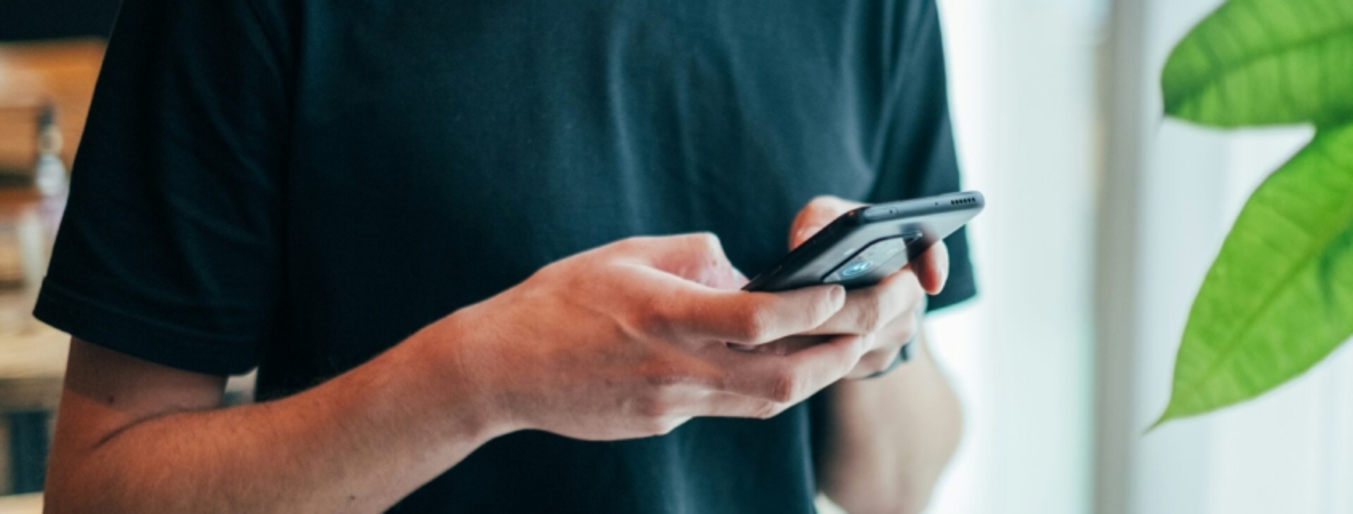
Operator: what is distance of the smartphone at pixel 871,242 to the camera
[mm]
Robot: About 556 millimetres.
